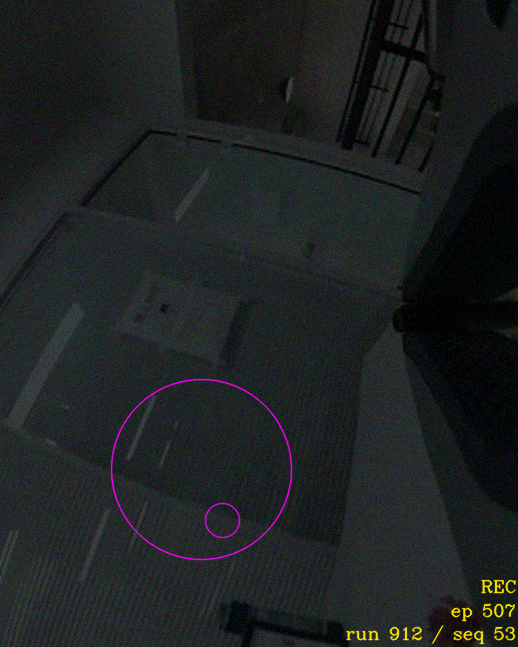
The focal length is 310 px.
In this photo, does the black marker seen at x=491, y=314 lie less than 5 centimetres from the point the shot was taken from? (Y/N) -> N
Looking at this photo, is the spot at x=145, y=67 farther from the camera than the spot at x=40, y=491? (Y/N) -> Y
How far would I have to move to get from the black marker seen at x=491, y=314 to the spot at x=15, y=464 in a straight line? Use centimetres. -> 143.5 centimetres
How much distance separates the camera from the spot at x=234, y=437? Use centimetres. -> 109.9 centimetres
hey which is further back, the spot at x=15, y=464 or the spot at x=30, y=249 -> The spot at x=30, y=249
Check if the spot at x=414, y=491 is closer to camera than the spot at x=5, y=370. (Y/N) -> Y
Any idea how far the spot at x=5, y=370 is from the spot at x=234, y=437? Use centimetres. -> 102.7 centimetres
